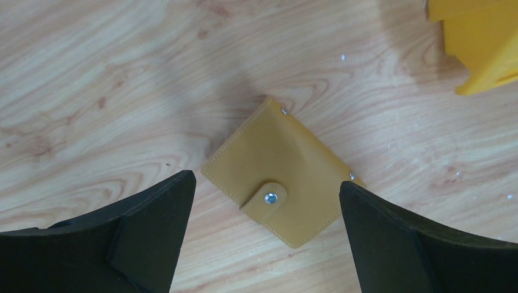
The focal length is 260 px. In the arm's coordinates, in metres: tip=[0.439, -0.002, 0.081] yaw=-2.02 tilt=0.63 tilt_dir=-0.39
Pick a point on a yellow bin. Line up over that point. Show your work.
Yellow bin: at (481, 21)
Spot straight below the gripper: (265, 160)
Gap right in the image ≈ 0.123 m
Gap up in the image ≈ 0.092 m
Image right, in the arm's axes = (cos(yaw), sin(yaw)) = (cos(-2.02), sin(-2.02)) = (-0.434, -0.901)
Image up, in the arm's axes = (-sin(yaw), cos(yaw)) = (0.901, -0.434)
Move = gap right * image right + gap up * image up = 0.123 * (-0.434, -0.901) + 0.092 * (0.901, -0.434) = (0.030, -0.151) m
Target = tip + move = (0.439, -0.002) + (0.030, -0.151) = (0.469, -0.153) m
Length of the move = sqrt(0.030^2 + (-0.151)^2) = 0.154 m
Lined up already (within 0.02 m)? 0.154 >= 0.02, so no
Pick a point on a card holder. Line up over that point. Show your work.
Card holder: at (275, 170)
Spot straight below the gripper: (265, 160)
Gap right in the image ≈ 0.007 m
Gap up in the image ≈ -0.009 m
Image right, in the arm's axes = (cos(yaw), sin(yaw)) = (cos(-2.02), sin(-2.02)) = (-0.434, -0.901)
Image up, in the arm's axes = (-sin(yaw), cos(yaw)) = (0.901, -0.434)
Move = gap right * image right + gap up * image up = 0.007 * (-0.434, -0.901) + (-0.009) * (0.901, -0.434) = (-0.011, -0.002) m
Target = tip + move = (0.439, -0.002) + (-0.011, -0.002) = (0.428, -0.004) m
Length of the move = sqrt((-0.011)^2 + (-0.002)^2) = 0.011 m
Lined up already (within 0.02 m)? 0.011 < 0.02, so yes
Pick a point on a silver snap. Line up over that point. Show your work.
Silver snap: at (270, 196)
Spot straight below the gripper: (265, 160)
Gap right in the image ≈ 0.005 m
Gap up in the image ≈ -0.028 m
Image right, in the arm's axes = (cos(yaw), sin(yaw)) = (cos(-2.02), sin(-2.02)) = (-0.434, -0.901)
Image up, in the arm's axes = (-sin(yaw), cos(yaw)) = (0.901, -0.434)
Move = gap right * image right + gap up * image up = 0.005 * (-0.434, -0.901) + (-0.028) * (0.901, -0.434) = (-0.027, 0.008) m
Target = tip + move = (0.439, -0.002) + (-0.027, 0.008) = (0.412, 0.006) m
Length of the move = sqrt((-0.027)^2 + 0.008^2) = 0.028 m
Lined up already (within 0.02 m)? 0.028 >= 0.02, so no
